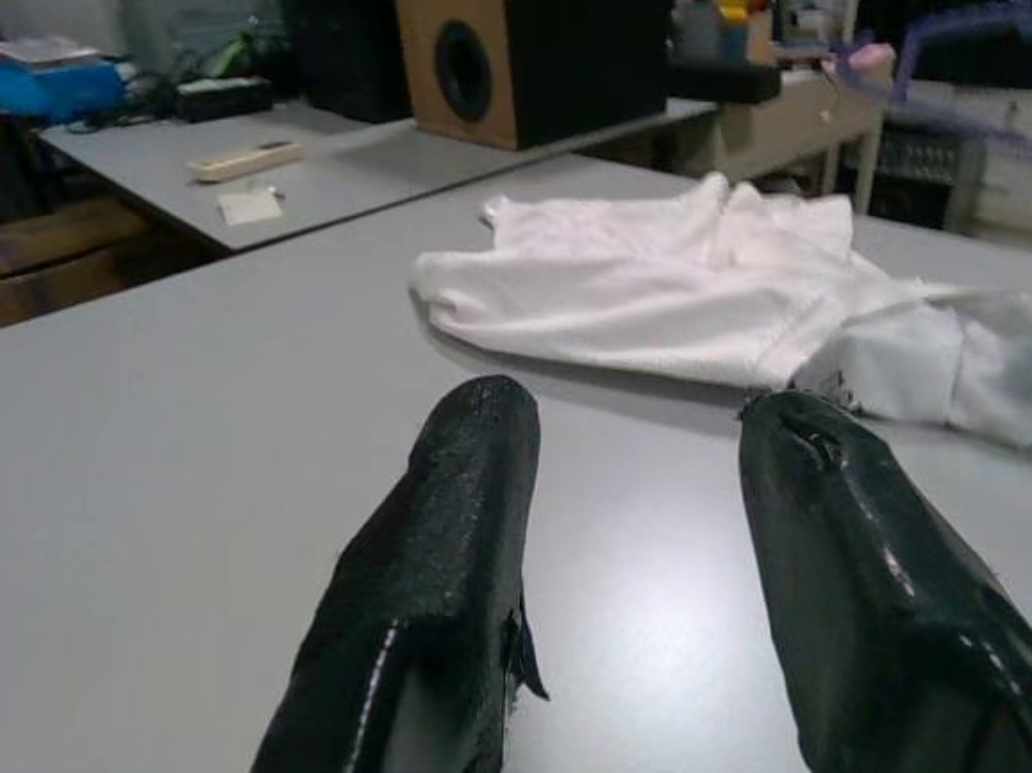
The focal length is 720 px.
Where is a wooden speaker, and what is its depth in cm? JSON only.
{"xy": [486, 11], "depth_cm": 75.4}
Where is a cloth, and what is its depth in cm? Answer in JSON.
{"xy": [743, 288], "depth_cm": 36.7}
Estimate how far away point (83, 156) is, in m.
0.854
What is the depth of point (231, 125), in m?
0.946
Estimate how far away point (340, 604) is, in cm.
6.1
